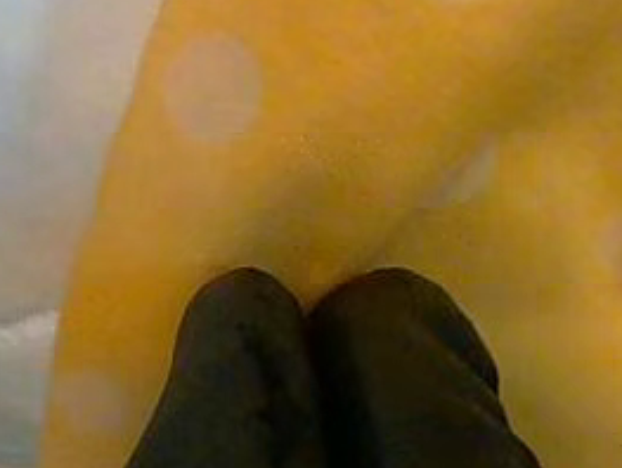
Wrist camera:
Would you say the surface at (x=150, y=211) lies more than 20 cm from where the camera is? (yes/no)
no

What distance is the surface at (x=549, y=173) from the camera at? A rough figure will do.
10 cm

Camera distance of the surface at (x=112, y=235)? A rough figure will do.
10 cm

Taking depth into account, what's the distance between the surface at (x=112, y=235) and the surface at (x=578, y=152)? A rough figure will do.
5 cm

The surface at (x=538, y=391) — depth? A rough figure will do.
11 cm

